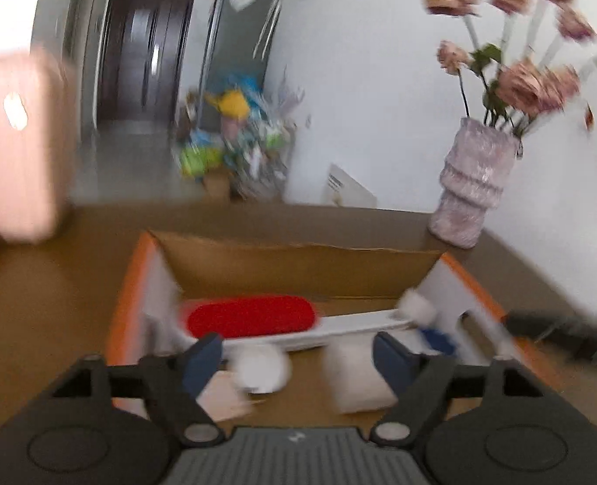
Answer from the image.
(1) What's nearer the camera in this picture, the white cup @ (417, 305) or the white block @ (362, 382)? Answer in JSON.
Solution: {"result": "white block"}
(2) What's nearer the camera in this picture, the red lint brush @ (253, 316) or the open cardboard box @ (301, 255)? Answer in JSON.
Solution: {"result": "red lint brush"}
(3) What's nearer the camera in this picture, the blue bristle brush @ (436, 338) or the spot at (217, 319)? Answer in JSON.
Solution: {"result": "spot at (217, 319)"}
(4) What's nearer the camera in this picture, the spot at (204, 267) or the spot at (539, 289)? Answer in JSON.
Solution: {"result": "spot at (204, 267)"}
(5) What's nearer the camera in this picture, the spot at (487, 408) or the spot at (246, 22)? Answer in JSON.
Solution: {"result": "spot at (487, 408)"}
